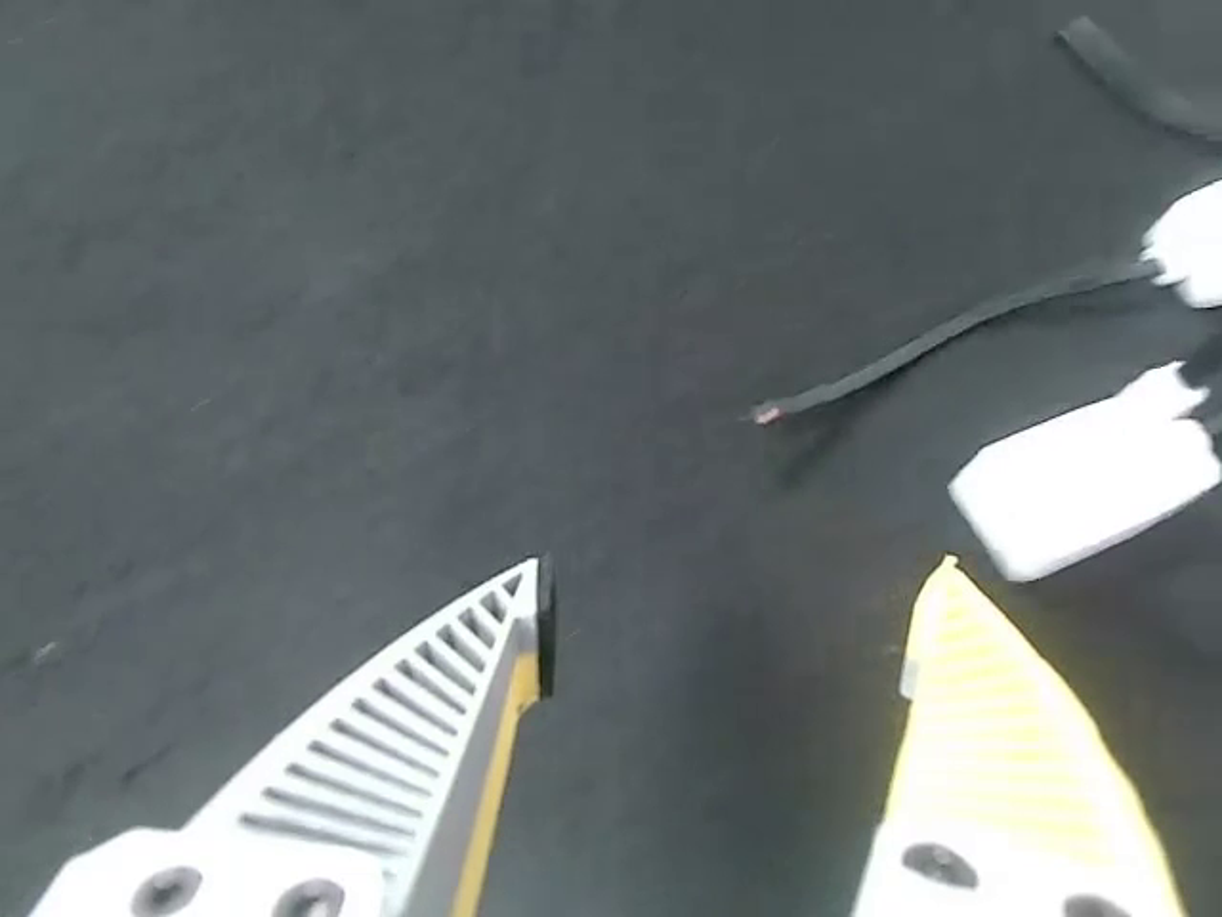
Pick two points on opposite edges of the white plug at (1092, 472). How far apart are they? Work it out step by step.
Real size ≈ 2.9 cm
Edge pixels: (1066, 415), (1124, 540)
Size in pixels = √((1124 - 1066)² + (540 - 415)²) = 138 px
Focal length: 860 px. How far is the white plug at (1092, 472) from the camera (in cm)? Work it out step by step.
Depth = focal length × real size / size in pixels = 860 × 2.9 / 138 = 18.1 cm
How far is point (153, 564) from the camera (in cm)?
19.2
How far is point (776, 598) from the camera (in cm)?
19.0
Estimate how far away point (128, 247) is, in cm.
23.1
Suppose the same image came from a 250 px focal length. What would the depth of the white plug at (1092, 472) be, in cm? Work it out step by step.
Depth = focal length × real size / size in pixels = 250 × 2.9 / 138 = 5.3 cm
